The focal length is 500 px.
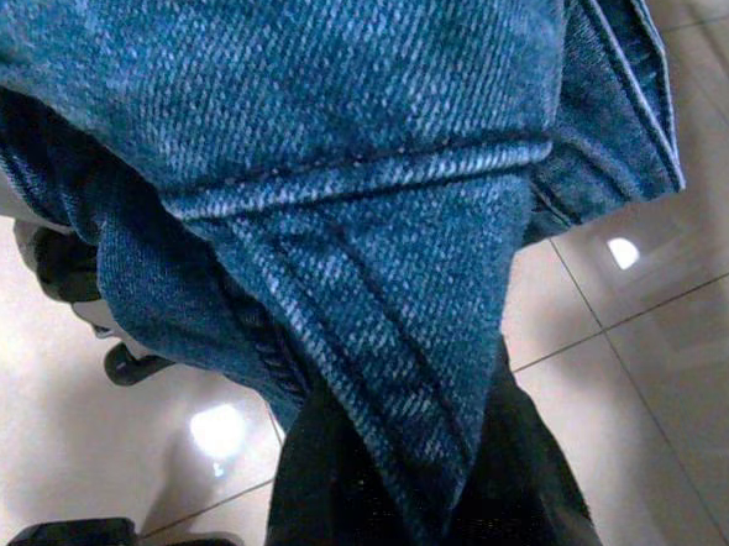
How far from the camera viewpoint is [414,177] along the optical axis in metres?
0.060

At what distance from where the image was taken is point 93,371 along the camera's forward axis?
2.191ft

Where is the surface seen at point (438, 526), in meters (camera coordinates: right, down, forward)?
(0.009, 0.031, 0.060)

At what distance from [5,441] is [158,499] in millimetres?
209

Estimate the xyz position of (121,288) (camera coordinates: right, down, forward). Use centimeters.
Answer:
(-5.9, 0.4, 11.9)

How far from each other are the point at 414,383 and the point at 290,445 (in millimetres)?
22

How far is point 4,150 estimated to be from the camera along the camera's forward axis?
0.338 ft

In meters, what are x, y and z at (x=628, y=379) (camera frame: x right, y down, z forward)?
(0.444, 0.180, 0.821)

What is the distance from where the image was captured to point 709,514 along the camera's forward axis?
77.3 centimetres

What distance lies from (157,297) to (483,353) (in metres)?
0.086

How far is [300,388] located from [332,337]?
0.210 ft

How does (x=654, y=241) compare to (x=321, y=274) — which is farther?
(x=654, y=241)

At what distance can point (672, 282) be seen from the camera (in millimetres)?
888

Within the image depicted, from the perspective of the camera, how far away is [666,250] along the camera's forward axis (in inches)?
35.64

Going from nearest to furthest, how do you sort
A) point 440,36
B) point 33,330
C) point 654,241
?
1. point 440,36
2. point 33,330
3. point 654,241

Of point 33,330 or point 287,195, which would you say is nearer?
point 287,195

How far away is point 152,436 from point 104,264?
61.5cm

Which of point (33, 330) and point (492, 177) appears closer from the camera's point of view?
point (492, 177)

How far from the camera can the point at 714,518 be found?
0.772m

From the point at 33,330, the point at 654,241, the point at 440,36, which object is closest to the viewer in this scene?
the point at 440,36

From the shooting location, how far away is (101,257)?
0.385ft

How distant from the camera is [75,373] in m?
0.664

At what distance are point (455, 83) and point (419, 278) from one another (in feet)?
0.081
